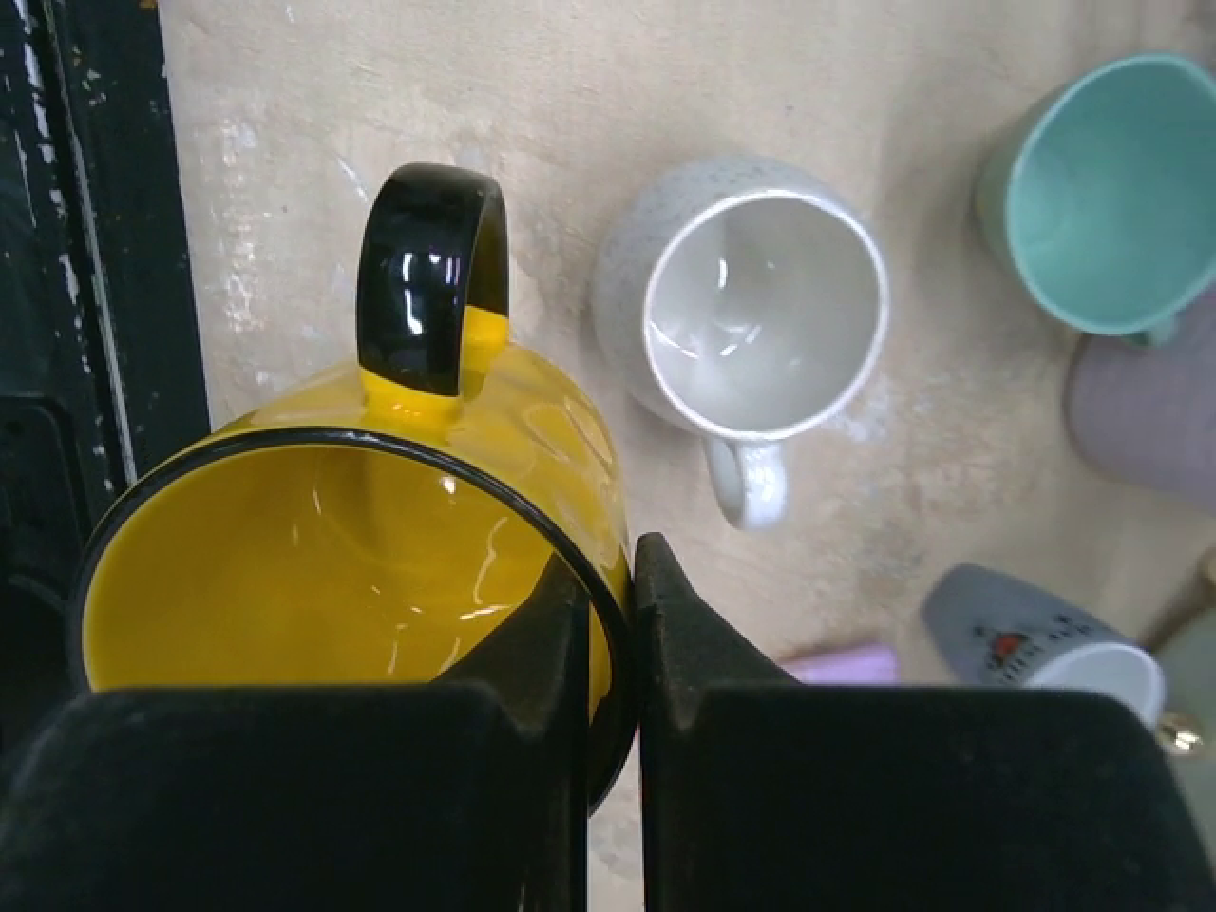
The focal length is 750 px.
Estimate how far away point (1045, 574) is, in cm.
38.4
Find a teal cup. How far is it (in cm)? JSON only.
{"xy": [1095, 194], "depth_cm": 29.8}
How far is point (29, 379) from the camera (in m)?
0.282
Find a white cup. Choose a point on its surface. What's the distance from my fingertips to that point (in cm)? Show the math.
Where the fingertips would meet: pixel (614, 545), depth ≈ 15.0 cm
White cup: pixel (741, 295), depth ≈ 30.4 cm
Ahead = object depth - fingertip depth = 30.4 - 15.0 = 15.4 cm
Right of the fingertips ≈ 5.1 cm
Down from the fingertips ≈ -8.5 cm
Distance = sqrt(ahead^2 + right^2 + down^2) = sqrt(15.4^2 + 5.1^2 + (-8.5)^2) = 18.3 cm
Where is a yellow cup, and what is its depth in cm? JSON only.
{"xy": [348, 536], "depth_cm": 15.8}
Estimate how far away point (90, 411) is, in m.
0.289
